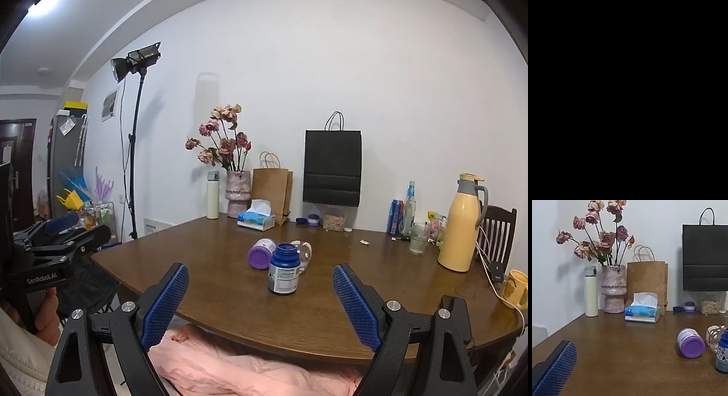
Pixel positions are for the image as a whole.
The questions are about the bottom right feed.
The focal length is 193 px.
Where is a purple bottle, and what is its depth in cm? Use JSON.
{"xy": [690, 343], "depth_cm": 46.4}
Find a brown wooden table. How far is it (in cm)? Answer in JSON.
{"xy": [627, 368], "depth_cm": 42.0}
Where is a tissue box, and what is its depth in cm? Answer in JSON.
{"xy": [642, 311], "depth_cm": 79.9}
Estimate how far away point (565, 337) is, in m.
0.585
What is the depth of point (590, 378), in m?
0.359
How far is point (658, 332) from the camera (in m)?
0.679
